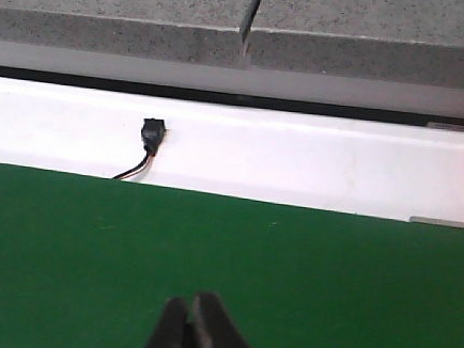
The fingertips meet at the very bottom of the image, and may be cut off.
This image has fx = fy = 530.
The straight-line distance between the gripper tips and the green conveyor belt is 22.5 cm.
For the fingers to line up with the small black connector at column 153, row 130, the hand should shift 3.8 cm to the left.
Depth-wise, along the approach, the small black connector at column 153, row 130 lies in front of the fingers by 39.4 cm.
